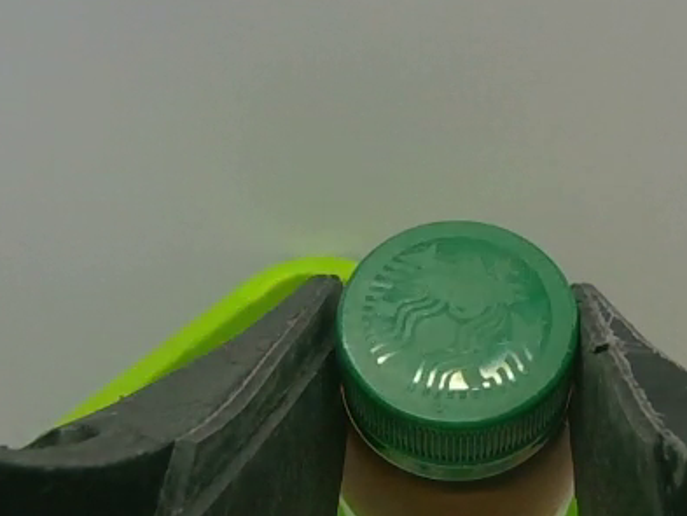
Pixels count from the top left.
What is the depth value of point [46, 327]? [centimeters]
58.0 centimeters
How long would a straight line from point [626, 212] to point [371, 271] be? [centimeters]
37.5 centimeters
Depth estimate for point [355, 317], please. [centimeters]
12.0 centimeters
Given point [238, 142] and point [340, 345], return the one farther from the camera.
Point [238, 142]
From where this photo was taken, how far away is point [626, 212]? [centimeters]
45.6 centimeters
